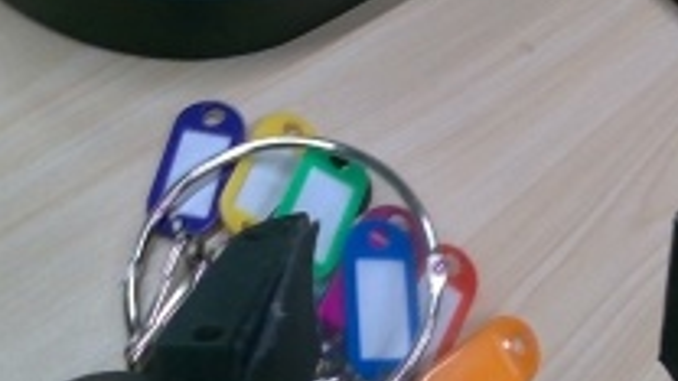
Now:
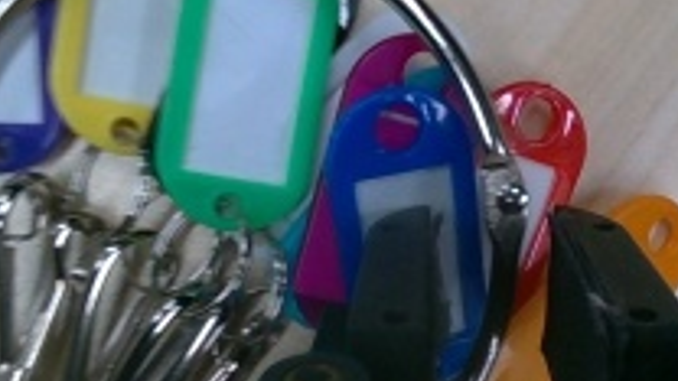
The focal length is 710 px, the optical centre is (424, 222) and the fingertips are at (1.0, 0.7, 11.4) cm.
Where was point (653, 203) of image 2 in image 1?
[517, 324]
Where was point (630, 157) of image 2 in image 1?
[505, 304]
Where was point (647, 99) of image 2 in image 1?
[515, 277]
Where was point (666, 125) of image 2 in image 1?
[525, 292]
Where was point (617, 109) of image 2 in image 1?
[499, 278]
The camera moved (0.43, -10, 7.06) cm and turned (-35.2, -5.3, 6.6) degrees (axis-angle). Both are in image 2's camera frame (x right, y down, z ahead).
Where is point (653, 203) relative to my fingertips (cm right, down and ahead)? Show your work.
Same point in image 1: (517, 324)
Lens distortion: small
With the camera's turn undone = (517, 324) rotated by (35.2, 5.3, -6.6) degrees = (587, -160)
Shift in y = -160 − 203 = -363 px
Pixels from centre = -160 − 222 = -382 px
Depth = (focal length × move down − pixels from centre × move ahead) / shift = (710 × (-10) − (-382) × 7.06) / (-363) = (-7100 − (-2696.92)) / (-363) = -4403.08 / (-363) = 12.1 cm
Right of the camera = (x − centre x) × depth / focal length = (653 − 424) × 12.1 / 710 = 3.9 cm
Down from the camera = (y − centre y) × depth / focal length = (203 − 222) × 12.1 / 710 = -0.3 cm
Offset = (right, down, depth) − fingertips = (3.9, -0.3, 12.1) − (1.0, 0.7, 11.4) = (2.9, -1.0, 0.7) cm
Between the fingers? maybe
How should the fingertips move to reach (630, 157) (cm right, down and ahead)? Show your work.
Same point in image 1: (505, 304)
Lens distortion: small
With the camera's turn undone = (505, 304) rotated by (35.2, 5.3, -6.6) degrees = (572, -184)
Shift in y = -184 − 157 = -341 px
Pixels from centre = -184 − 222 = -406 px
Depth = (focal length × move down − pixels from centre × move ahead) / shift = (710 × (-10) − (-406) × 7.06) / (-341) = (-7100 − (-2866.36)) / (-341) = -4233.64 / (-341) = 12.4 cm
Right of the camera = (x − centre x) × depth / focal length = (630 − 424) × 12.4 / 710 = 3.6 cm
Down from the camera = (y − centre y) × depth / focal length = (157 − 222) × 12.4 / 710 = -1.1 cm
Offset = (right, down, depth) − fingertips = (3.6, -1.1, 12.4) − (1.0, 0.7, 11.4) = (2.6, -1.8, 1.0) cm
Between the fingers? no
